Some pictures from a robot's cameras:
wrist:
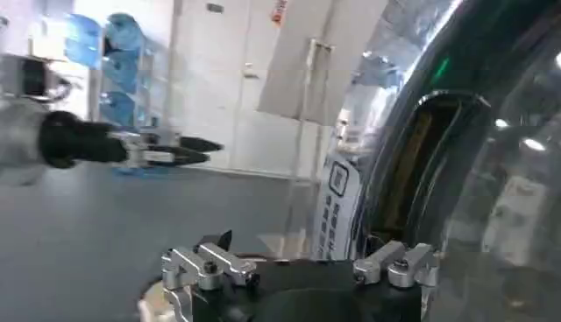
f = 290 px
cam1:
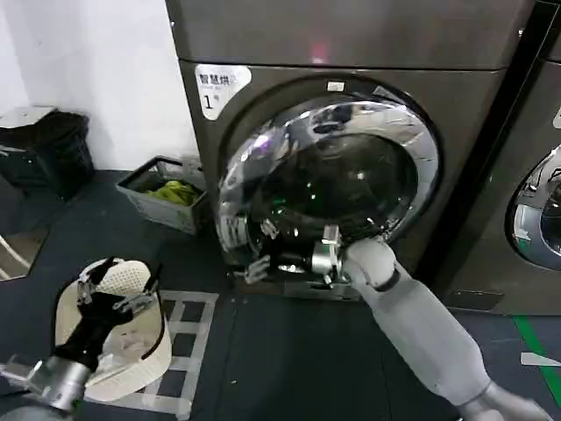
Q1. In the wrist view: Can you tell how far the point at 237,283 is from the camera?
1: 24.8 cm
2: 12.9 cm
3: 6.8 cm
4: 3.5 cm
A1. 2

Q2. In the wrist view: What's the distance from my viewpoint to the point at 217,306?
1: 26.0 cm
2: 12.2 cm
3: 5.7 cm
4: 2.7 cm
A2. 2

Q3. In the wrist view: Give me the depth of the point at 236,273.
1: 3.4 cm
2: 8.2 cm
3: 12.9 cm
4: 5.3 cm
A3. 3

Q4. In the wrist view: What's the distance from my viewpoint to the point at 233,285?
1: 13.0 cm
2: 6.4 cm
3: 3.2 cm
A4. 1

